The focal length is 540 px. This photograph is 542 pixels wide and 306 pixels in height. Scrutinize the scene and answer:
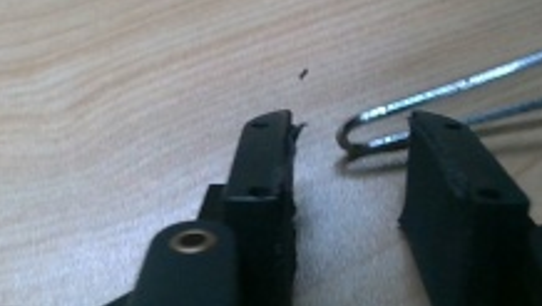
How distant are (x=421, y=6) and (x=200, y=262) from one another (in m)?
0.098

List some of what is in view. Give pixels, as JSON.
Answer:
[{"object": "thin wire stand", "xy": [500, 73]}]

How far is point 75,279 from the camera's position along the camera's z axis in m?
0.108

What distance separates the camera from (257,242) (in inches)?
2.94

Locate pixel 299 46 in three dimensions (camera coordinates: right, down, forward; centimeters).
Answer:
(0.7, -2.6, 13.1)

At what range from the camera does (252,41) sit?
13.3 centimetres

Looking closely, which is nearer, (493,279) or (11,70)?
(493,279)

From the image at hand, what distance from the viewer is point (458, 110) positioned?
0.393 feet

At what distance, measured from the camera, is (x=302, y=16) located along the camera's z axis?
13.6 centimetres

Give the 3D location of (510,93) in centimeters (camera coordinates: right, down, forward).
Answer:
(5.5, -1.4, 12.1)

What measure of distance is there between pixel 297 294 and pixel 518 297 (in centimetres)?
4.3

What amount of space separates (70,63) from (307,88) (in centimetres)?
5.8

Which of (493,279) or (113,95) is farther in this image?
(113,95)

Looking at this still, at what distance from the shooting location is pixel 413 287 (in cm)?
10.2

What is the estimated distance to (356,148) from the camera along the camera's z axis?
0.383 ft

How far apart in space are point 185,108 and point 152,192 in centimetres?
2.1

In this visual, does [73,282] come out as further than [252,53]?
No

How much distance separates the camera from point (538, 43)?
5.01 inches
